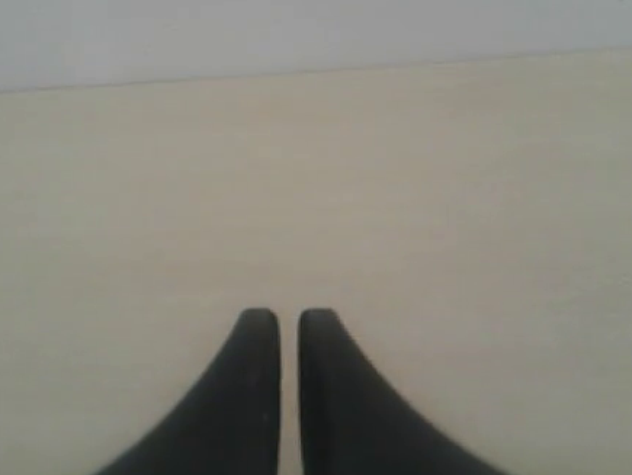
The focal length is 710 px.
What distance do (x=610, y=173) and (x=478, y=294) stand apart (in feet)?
0.502

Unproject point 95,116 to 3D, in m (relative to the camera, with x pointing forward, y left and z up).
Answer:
(0.570, 0.179, 0.098)

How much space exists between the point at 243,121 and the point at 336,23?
0.113 meters

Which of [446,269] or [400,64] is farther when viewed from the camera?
[400,64]

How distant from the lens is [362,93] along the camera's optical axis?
574 mm

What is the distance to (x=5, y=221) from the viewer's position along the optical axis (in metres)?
0.455

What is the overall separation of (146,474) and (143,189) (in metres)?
0.422

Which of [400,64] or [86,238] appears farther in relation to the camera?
[400,64]

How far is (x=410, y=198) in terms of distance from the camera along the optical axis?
1.482 ft

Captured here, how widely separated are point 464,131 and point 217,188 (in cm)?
18.3

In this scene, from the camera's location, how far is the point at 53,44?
1.888ft

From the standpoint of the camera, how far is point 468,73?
1.938 ft

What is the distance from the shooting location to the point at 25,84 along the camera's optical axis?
600mm

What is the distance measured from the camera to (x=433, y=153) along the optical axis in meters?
0.493

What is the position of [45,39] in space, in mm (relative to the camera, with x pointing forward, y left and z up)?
(572, 221, 162)

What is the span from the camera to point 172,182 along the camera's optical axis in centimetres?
48.2

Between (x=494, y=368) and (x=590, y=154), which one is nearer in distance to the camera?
(x=494, y=368)

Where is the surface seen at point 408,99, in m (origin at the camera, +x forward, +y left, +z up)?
(0.560, -0.073, 0.109)

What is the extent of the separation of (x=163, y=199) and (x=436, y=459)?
413 mm

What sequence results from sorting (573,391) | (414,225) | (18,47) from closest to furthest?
(573,391) < (414,225) < (18,47)

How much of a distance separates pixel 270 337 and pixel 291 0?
0.499 meters

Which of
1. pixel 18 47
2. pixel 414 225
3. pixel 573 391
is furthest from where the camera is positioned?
pixel 18 47

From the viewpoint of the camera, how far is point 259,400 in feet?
0.281
